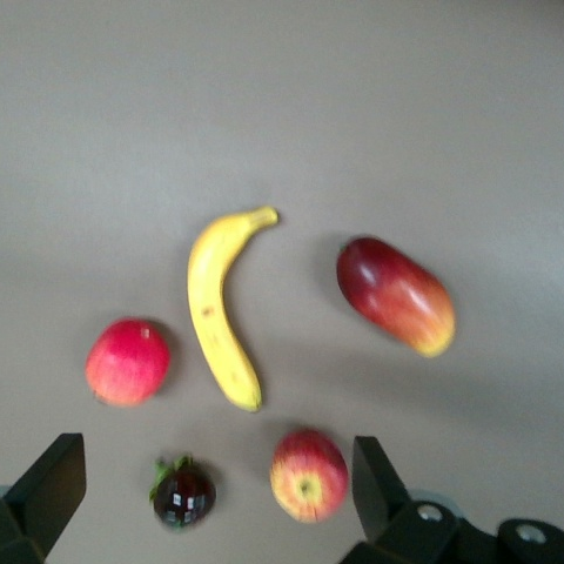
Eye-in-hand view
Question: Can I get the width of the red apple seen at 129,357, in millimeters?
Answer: ~70 mm.

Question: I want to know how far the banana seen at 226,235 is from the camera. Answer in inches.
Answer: ~16.1 in.

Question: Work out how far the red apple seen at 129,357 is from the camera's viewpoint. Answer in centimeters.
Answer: ~40.3 cm.

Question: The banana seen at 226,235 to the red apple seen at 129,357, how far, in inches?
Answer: ~5.4 in.

